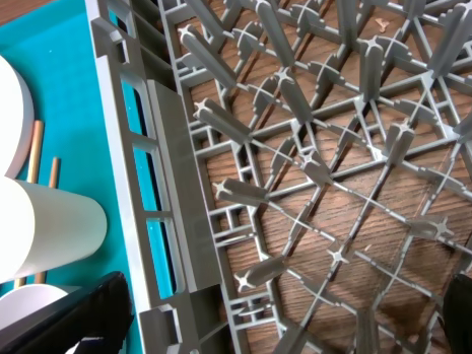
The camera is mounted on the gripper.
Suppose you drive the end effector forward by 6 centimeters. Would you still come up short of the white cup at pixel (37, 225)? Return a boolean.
true
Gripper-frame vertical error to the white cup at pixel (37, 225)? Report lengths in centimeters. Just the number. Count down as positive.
5.6
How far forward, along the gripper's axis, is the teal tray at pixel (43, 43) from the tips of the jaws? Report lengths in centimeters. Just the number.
31.5
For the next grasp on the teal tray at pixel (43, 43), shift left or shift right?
left
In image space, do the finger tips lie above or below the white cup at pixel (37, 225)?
below
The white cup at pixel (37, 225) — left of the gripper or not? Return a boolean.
true
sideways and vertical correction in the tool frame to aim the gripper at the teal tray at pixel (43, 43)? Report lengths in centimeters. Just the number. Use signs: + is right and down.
-27.2, -5.0
